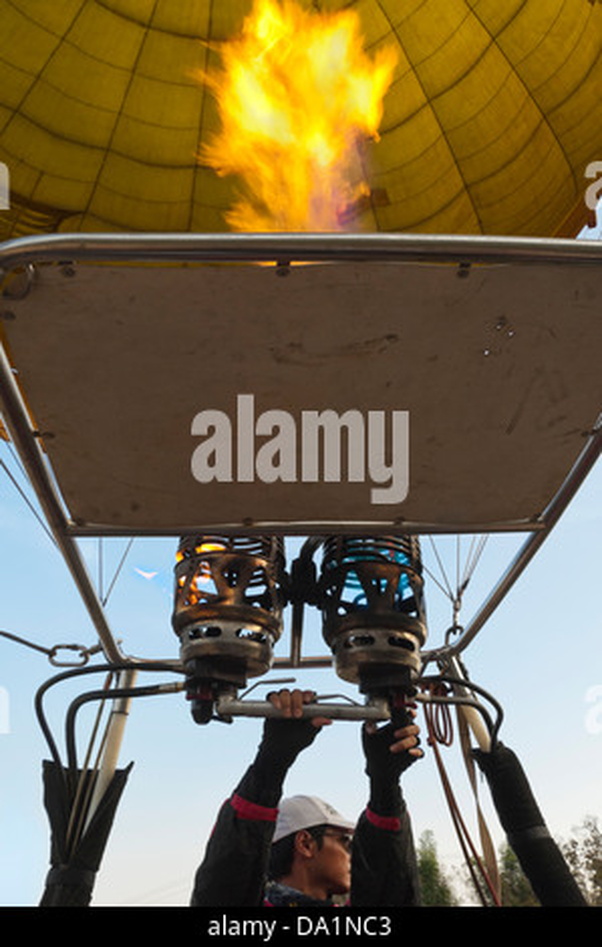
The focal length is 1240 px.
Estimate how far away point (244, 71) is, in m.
3.003
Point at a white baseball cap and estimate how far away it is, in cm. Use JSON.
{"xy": [307, 817], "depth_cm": 355.0}
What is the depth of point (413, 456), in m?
2.352
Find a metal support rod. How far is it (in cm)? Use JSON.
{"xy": [307, 712], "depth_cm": 238.3}
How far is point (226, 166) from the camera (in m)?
3.128
